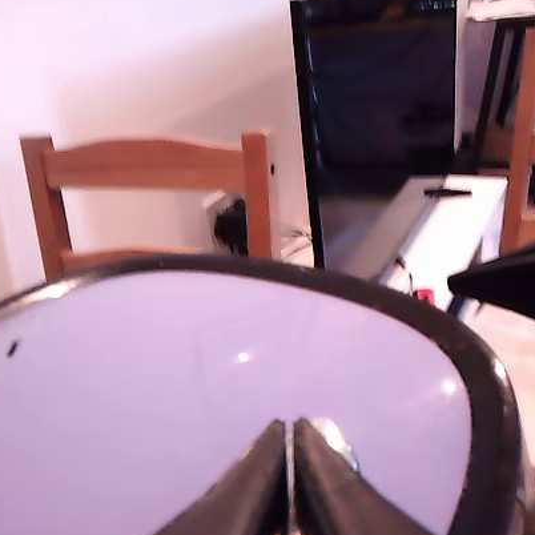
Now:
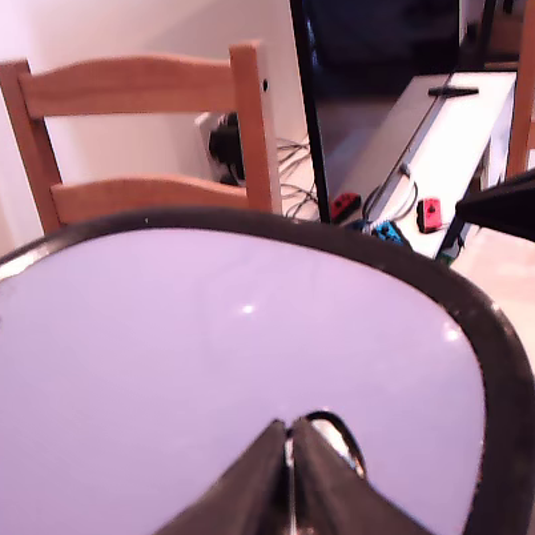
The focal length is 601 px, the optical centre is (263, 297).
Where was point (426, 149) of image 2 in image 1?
[421, 243]
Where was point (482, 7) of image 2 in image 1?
[476, 119]
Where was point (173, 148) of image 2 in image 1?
[180, 227]
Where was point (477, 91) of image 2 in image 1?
[470, 192]
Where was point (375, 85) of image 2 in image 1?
[374, 184]
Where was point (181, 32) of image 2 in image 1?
[195, 123]
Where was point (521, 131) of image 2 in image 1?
[511, 226]
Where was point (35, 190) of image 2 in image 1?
[45, 256]
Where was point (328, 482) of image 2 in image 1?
on the gripper
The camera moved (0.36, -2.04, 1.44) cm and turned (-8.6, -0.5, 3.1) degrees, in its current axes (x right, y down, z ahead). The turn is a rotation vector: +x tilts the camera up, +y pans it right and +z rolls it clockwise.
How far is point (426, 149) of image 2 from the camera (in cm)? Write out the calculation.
Same point in image 1: (421, 243)
Lens distortion: small
With the camera's turn undone = (421, 243) rotated by (8.6, 0.5, -3.1) degrees = (425, 141)
Disparity in y = 141 - 149 = -8 px, too small to triangulate
Estimated depth: about 119.6 cm
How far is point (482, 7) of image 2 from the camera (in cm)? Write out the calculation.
Same point in image 1: (476, 119)
Lens distortion: small
With the camera's turn undone = (476, 119) rotated by (8.6, 0.5, -3.1) degrees = (482, 2)
Disparity in y = 2 - 7 = -5 px, too small to triangulate
Estimated depth: about 200.9 cm
